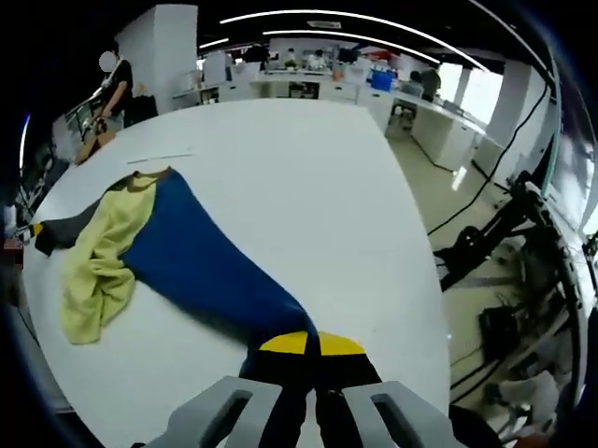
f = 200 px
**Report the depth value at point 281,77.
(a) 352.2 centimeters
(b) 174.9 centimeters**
(b)

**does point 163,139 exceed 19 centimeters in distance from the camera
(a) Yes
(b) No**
(a)

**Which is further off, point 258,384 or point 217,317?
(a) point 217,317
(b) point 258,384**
(a)

